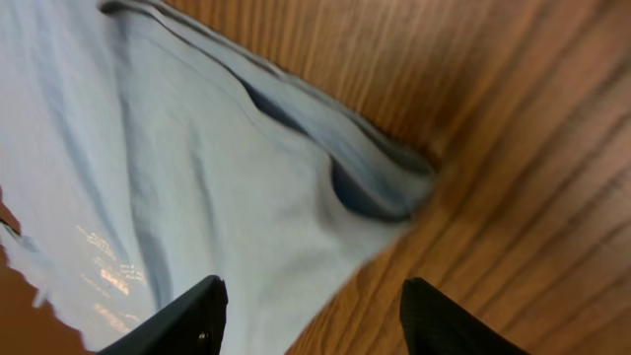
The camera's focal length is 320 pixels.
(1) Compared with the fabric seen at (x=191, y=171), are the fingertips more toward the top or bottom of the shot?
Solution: Bottom.
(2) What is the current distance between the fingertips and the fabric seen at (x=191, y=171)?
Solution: 115 millimetres.
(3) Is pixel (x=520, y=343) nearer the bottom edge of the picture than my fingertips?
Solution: Yes.
